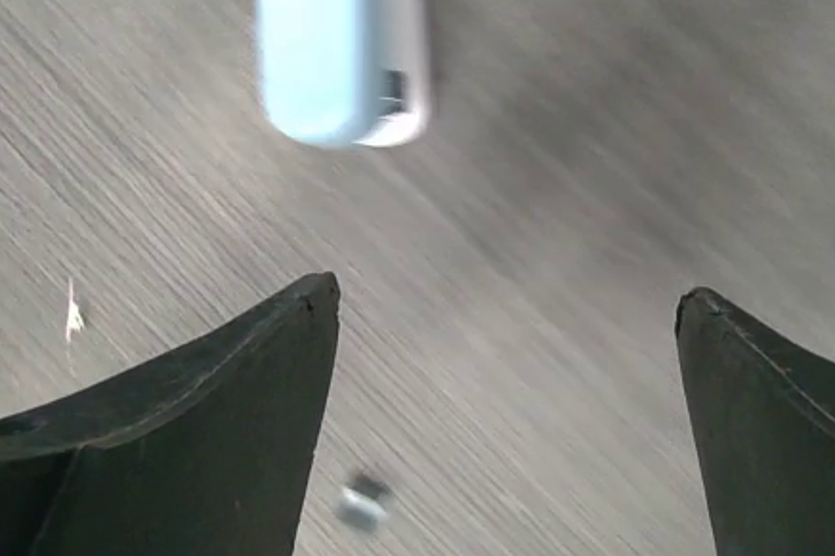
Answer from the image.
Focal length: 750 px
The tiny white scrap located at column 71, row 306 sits 19.1 cm from the gripper's fingertips.
